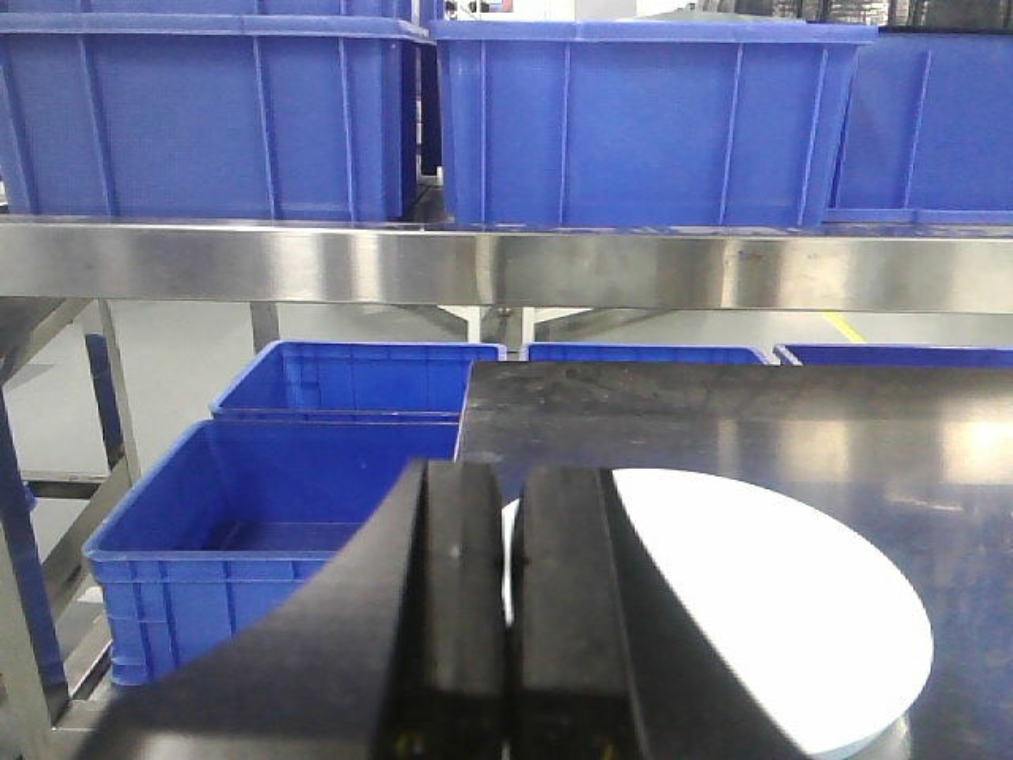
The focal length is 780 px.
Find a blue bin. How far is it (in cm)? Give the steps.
Location: (592, 122)
Edges: (443, 125), (841, 125)
Size in pixels = 841 - 443 = 398 px
Actual size ≈ 32.5 cm
Distance = focal length × actual size / size in pixels = 780 × 32.5 / 398 = 63.7 cm
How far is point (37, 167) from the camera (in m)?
0.643
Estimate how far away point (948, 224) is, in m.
0.743
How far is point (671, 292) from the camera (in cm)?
61.3
